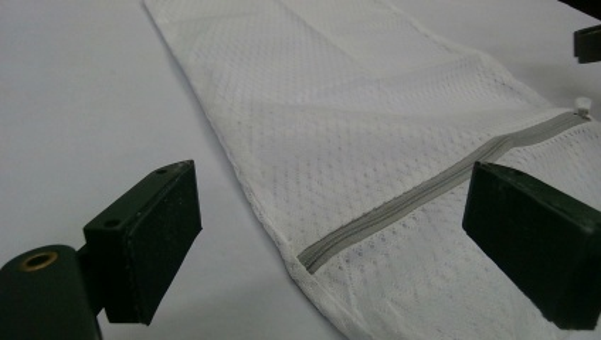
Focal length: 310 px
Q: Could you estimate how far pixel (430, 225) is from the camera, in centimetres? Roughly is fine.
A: approx. 18 cm
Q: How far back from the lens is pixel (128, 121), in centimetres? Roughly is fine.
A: approx. 20 cm
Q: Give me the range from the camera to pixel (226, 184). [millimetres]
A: approx. 179 mm
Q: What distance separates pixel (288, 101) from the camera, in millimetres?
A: approx. 238 mm
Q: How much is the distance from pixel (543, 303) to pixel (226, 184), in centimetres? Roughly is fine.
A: approx. 15 cm
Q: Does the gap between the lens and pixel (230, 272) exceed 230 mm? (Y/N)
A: N
